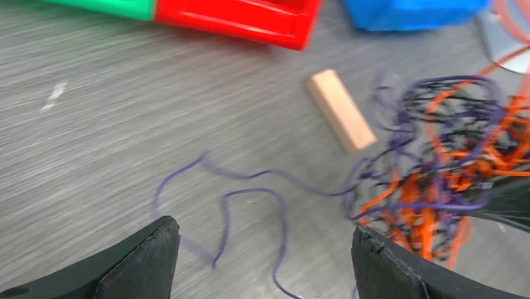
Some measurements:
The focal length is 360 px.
Q: With pixel x growing to the right, is the gripper's x-coordinate larger or smaller than the small tan wooden block at (354, 133)'s in the camera image?
A: smaller
Q: Which image half, right or left, should the arm drop a lid in so it shares a side with the blue bin at (388, 7)?
A: right
Q: Suppose someone pokes the blue bin at (388, 7) so it slides right in the picture; does it go toward the centre or away from the centre of the frame?
A: away from the centre
Q: Compared with panning right, does panning the camera left carry less or more chance of the small tan wooden block at (354, 133) blocking the middle of the view?
A: less
